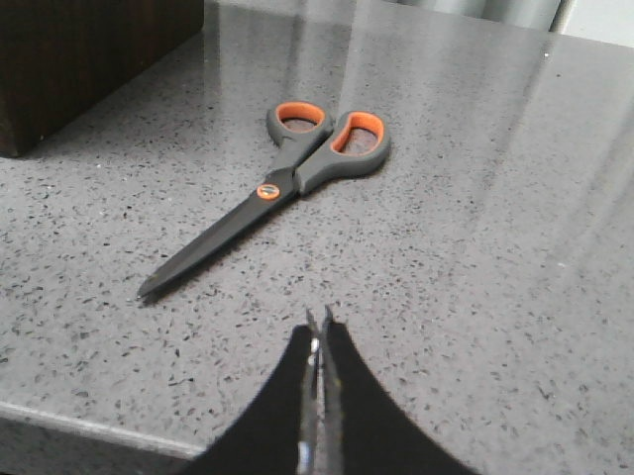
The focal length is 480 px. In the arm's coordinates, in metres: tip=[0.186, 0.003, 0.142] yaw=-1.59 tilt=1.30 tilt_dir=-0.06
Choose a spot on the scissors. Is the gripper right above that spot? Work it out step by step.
Scissors: pixel (315, 155)
Spot straight below the gripper: (310, 437)
Offset right in the picture ≈ 0.002 m
Offset up in the picture ≈ 0.146 m
Picture right, in the arm's axes = (cos(yaw), sin(yaw)) = (cos(-1.59), sin(-1.59)) = (-0.019, -1.000)
Picture up, in the arm's axes = (-sin(yaw), cos(yaw)) = (1.000, -0.019)
Move = offset right × picture right + offset up × picture up = 0.002 × (-0.019, -1.000) + 0.146 × (1.000, -0.019) = (0.146, -0.005) m
Target = tip + move = (0.186, 0.003) + (0.146, -0.005) = (0.332, -0.002) m
Distance to move = √(0.146² + (-0.005)²) = 0.146 m
Lined up (within 0.02 m)? 0.146 ≥ 0.02, so no
